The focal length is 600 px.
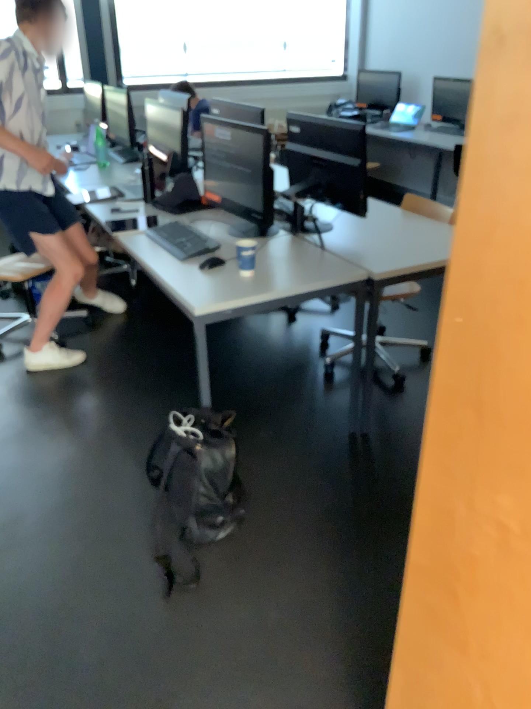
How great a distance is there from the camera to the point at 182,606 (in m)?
1.79

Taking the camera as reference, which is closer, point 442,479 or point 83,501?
point 442,479

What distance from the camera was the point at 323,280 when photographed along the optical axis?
224 centimetres

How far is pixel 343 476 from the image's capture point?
232 centimetres

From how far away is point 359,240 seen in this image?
2605 millimetres

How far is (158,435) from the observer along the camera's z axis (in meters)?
2.12

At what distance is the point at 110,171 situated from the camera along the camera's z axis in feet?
12.9

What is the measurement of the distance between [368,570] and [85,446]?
4.20ft

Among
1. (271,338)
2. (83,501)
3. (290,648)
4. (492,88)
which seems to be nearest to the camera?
(492,88)

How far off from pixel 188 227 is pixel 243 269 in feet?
2.02

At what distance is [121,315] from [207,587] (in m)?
2.23

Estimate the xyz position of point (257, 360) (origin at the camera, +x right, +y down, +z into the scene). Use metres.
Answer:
(-0.04, 0.07, 3.18)

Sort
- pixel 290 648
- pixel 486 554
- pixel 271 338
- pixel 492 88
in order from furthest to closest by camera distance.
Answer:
pixel 271 338, pixel 290 648, pixel 486 554, pixel 492 88

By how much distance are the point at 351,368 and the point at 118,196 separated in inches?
68.6

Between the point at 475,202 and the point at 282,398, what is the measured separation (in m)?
2.24

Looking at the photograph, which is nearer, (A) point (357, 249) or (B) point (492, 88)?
(B) point (492, 88)

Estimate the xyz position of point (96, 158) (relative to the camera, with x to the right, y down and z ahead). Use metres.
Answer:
(-1.12, -1.27, 4.01)

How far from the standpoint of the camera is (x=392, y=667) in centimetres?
102

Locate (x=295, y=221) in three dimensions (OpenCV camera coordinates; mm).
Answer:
(142, -561, 2680)

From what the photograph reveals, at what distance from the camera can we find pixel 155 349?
10.9ft

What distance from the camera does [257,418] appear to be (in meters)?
2.69

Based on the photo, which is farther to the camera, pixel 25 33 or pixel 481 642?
pixel 25 33

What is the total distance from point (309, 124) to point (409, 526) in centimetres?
220
